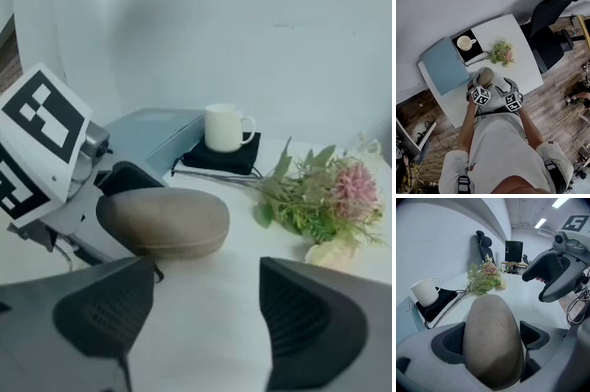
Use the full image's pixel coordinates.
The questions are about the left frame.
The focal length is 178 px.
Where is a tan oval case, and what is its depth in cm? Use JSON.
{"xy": [166, 220], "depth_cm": 16.3}
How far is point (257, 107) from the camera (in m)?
0.48
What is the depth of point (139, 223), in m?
0.17
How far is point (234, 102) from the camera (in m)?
0.49
